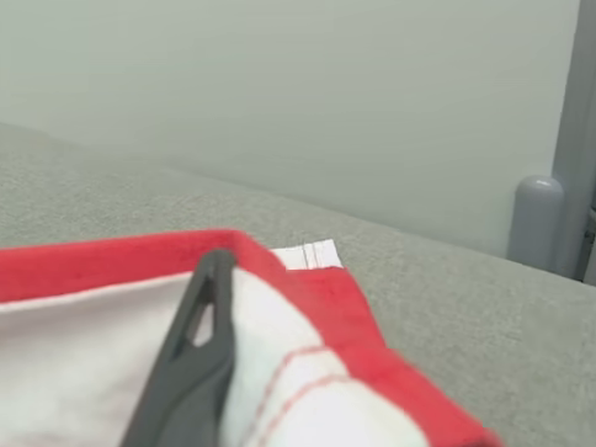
How far is the spot at <576, 159> from me, looking through this camera?
a: 54.5 centimeters
b: 25.9 centimeters
c: 114.6 centimeters
d: 12.3 centimeters
Answer: a: 54.5 centimeters
The spot at <576, 159> from the spot at <425, 40>, distance?
a: 4.1 centimeters
b: 2.1 centimeters
c: 16.7 centimeters
d: 8.3 centimeters
Answer: c: 16.7 centimeters
Which one is deeper in the image, the spot at <590, 349> or the spot at <525, 434>?
a: the spot at <525, 434>
b: the spot at <590, 349>
Answer: b: the spot at <590, 349>
If you stretched a string from the spot at <395, 17> straight to the spot at <286, 101>, how long would it be?
a: 16.7 centimeters
b: 50.7 centimeters
c: 29.1 centimeters
d: 9.6 centimeters
Answer: a: 16.7 centimeters
